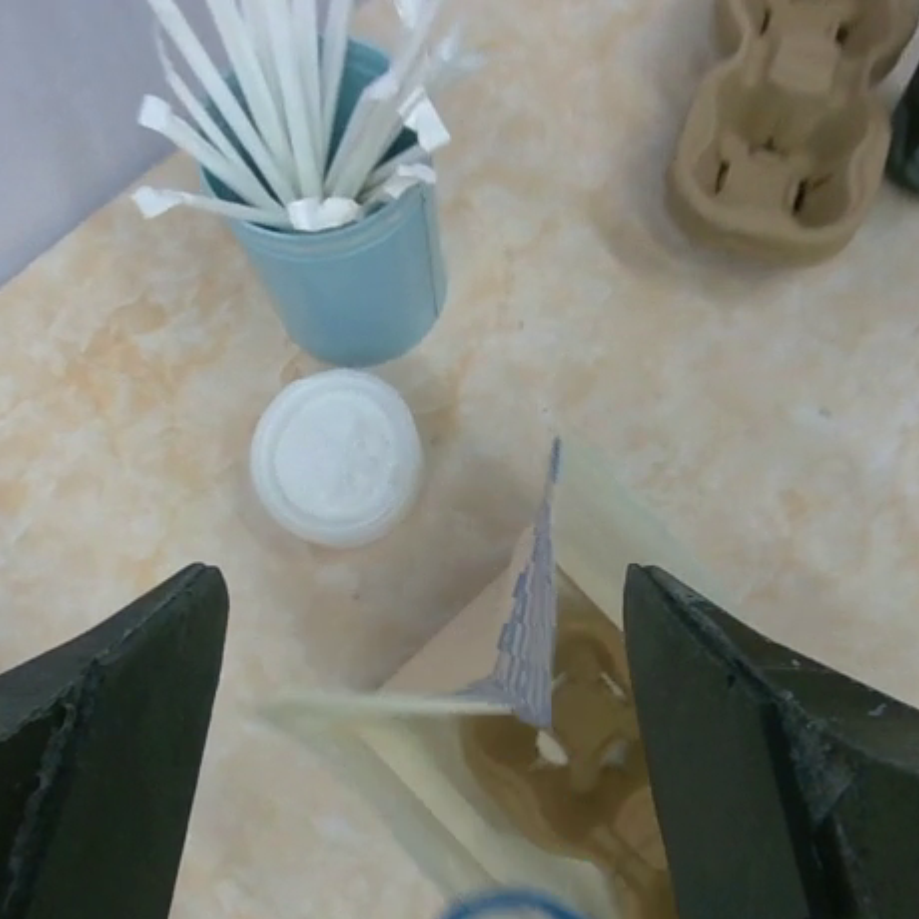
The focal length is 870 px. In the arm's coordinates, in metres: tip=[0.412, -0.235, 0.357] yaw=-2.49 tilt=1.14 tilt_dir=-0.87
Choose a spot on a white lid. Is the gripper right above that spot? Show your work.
White lid: at (334, 450)
Spot straight below the gripper: (487, 679)
Offset right in the picture ≈ -0.079 m
Offset up in the picture ≈ 0.118 m
Picture right, in the arm's axes = (cos(yaw), sin(yaw)) = (cos(-2.49), sin(-2.49)) = (-0.795, -0.606)
Picture up, in the arm's axes = (-sin(yaw), cos(yaw)) = (0.606, -0.795)
Move = offset right × picture right + offset up × picture up = -0.079 × (-0.795, -0.606) + 0.118 × (0.606, -0.795) = (0.134, -0.046) m
Target = tip + move = (0.412, -0.235) + (0.134, -0.046) = (0.546, -0.281) m
Distance to move = √(0.134² + (-0.046)²) = 0.142 m
Lined up (within 0.02 m)? 0.142 ≥ 0.02, so no
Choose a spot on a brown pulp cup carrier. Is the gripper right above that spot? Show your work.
Brown pulp cup carrier: at (776, 170)
Spot straight below the gripper: (487, 679)
Offset right in the picture ≈ 0.170 m
Offset up in the picture ≈ 0.282 m
Picture right, in the arm's axes = (cos(yaw), sin(yaw)) = (cos(-2.49), sin(-2.49)) = (-0.795, -0.606)
Picture up, in the arm's axes = (-sin(yaw), cos(yaw)) = (0.606, -0.795)
Move = offset right × picture right + offset up × picture up = 0.170 × (-0.795, -0.606) + 0.282 × (0.606, -0.795) = (0.036, -0.327) m
Target = tip + move = (0.412, -0.235) + (0.036, -0.327) = (0.448, -0.562) m
Distance to move = √(0.036² + (-0.327)²) = 0.329 m
Lined up (within 0.02 m)? 0.329 ≥ 0.02, so no
